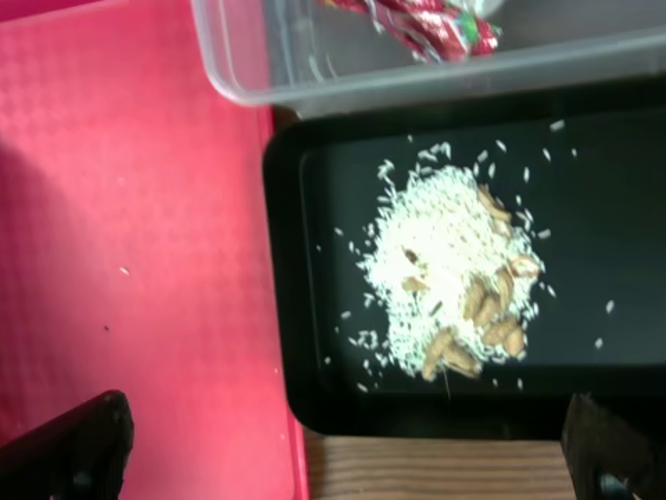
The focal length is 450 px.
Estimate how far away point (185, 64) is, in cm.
30.2
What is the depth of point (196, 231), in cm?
31.6
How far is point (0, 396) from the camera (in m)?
0.374
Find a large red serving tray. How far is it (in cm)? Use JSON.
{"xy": [83, 152], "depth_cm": 32.7}
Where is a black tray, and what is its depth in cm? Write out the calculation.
Location: (645, 202)
Opposite edges: (530, 93), (530, 438)
Span in pixels = 438 - 93 = 345 px
Real span ~ 18.9 cm
Depth = focal length * real span / span in pixels = 450 * 18.9 / 345 = 24.7 cm
